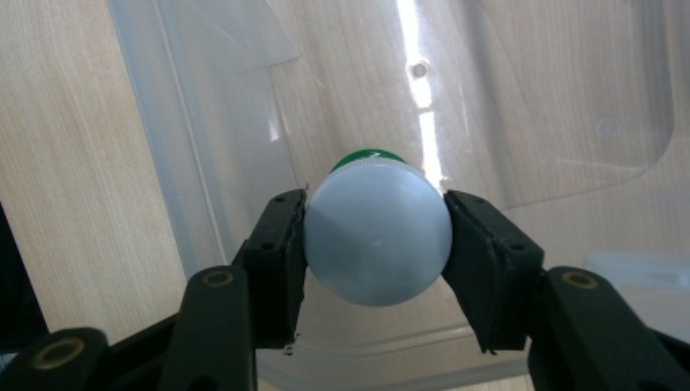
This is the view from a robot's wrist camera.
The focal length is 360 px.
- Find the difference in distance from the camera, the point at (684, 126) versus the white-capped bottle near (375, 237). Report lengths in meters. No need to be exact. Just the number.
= 0.07
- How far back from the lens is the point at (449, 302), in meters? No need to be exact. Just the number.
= 0.18
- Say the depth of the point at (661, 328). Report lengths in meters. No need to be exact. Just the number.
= 0.17
